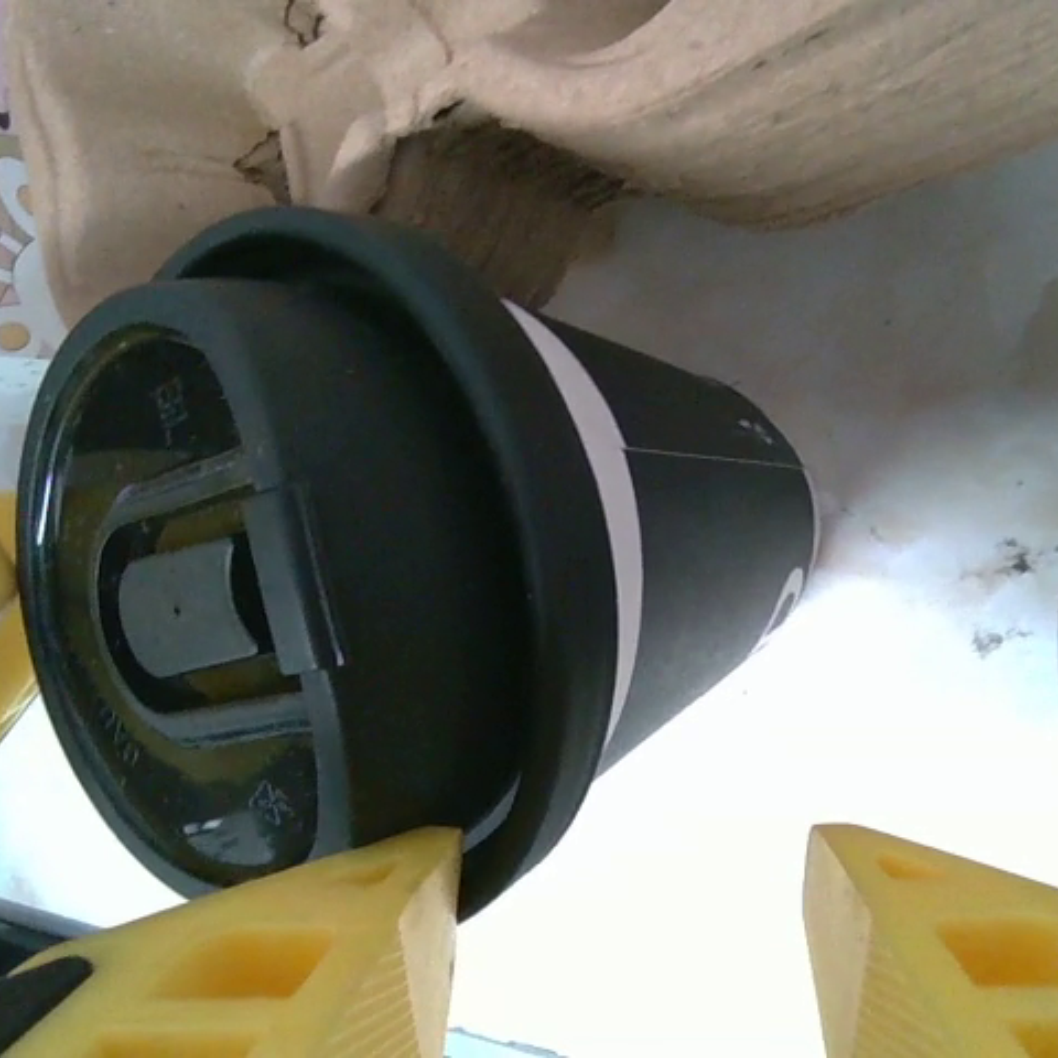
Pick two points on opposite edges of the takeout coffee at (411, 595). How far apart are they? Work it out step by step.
Real size ≈ 7.1 cm
Edge pixels: (117, 296), (591, 779)
Size in the image = √((591 − 117)² + (779 − 296)²) = 677 px
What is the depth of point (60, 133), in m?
0.166
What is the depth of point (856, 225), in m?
0.174
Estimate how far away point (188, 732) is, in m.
0.094
